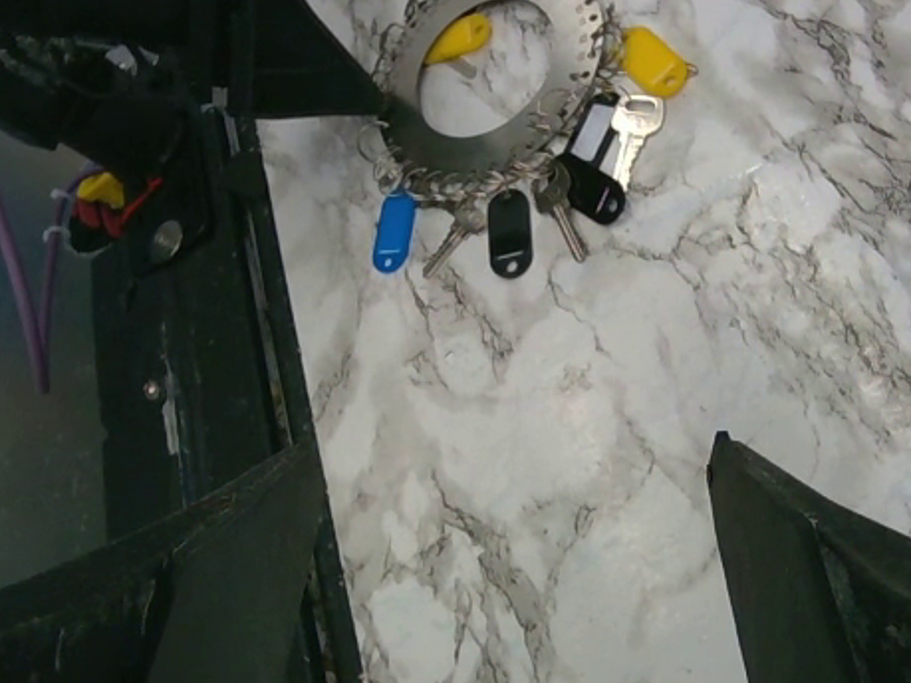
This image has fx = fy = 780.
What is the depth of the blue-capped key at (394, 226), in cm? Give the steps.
Actual size ≈ 4.7 cm
Edge pixels: (387, 273), (401, 191)
Apparent size = √((401 - 387)² + (273 - 191)²) = 83 px
Depth = focal length · actual size / apparent size = 780 · 4.7 / 83 = 44.2 cm
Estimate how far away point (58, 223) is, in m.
0.572
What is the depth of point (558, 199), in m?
0.375
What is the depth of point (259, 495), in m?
0.118
